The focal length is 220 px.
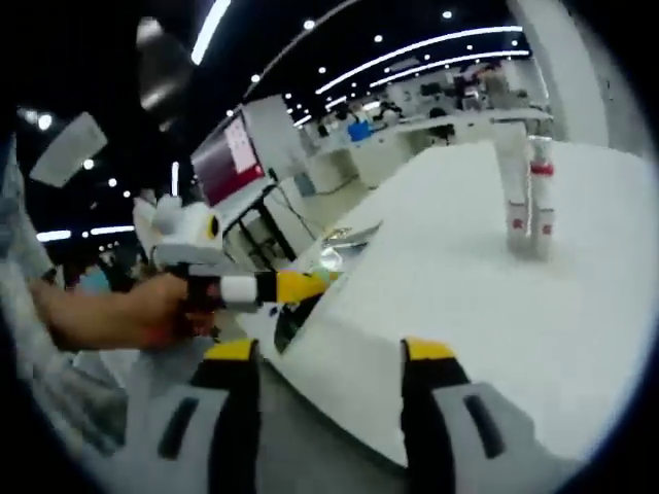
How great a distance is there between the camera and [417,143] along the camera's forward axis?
8.836ft

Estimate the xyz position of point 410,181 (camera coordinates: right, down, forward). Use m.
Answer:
(0.266, -0.212, 0.662)

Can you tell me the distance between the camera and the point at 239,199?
1.776 feet

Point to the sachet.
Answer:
(335,252)

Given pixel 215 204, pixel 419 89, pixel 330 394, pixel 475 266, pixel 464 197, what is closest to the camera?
pixel 330 394

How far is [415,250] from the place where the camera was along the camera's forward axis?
360 mm

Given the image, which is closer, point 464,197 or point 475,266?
point 475,266

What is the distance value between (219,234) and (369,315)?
220 mm

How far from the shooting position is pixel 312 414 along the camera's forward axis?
0.629 ft

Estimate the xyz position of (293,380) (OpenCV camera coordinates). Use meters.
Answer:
(-0.048, 0.177, 0.240)

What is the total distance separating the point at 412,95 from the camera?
4.269 m

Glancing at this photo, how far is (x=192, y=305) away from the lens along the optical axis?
0.553 feet

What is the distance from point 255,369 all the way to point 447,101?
590.0cm

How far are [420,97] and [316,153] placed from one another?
3.408 meters

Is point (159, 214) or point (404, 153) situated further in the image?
point (404, 153)

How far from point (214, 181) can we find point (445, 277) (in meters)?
0.713

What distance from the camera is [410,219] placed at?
1.501ft

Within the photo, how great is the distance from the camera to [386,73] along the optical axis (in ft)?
13.747
